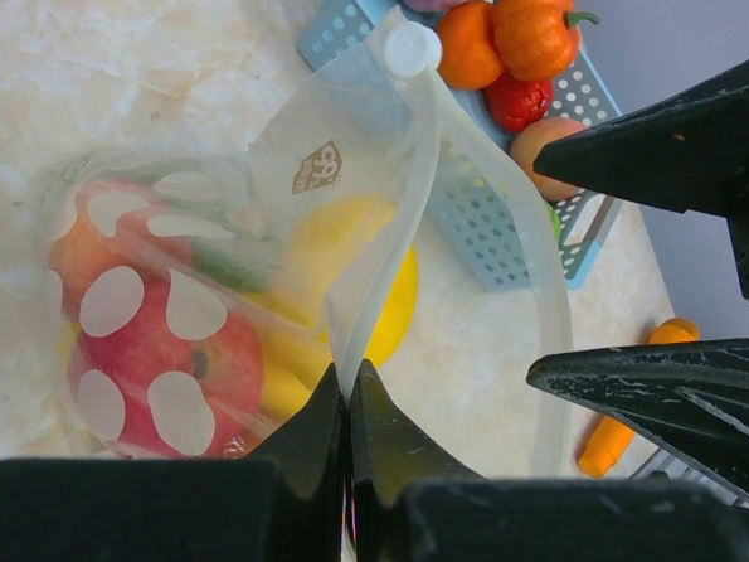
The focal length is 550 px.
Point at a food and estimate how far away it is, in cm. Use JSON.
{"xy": [536, 32], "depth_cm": 42.8}
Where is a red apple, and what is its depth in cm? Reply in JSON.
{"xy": [166, 378], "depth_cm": 20.4}
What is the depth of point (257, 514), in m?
0.03
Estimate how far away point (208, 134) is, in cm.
36.8
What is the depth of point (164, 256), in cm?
23.6
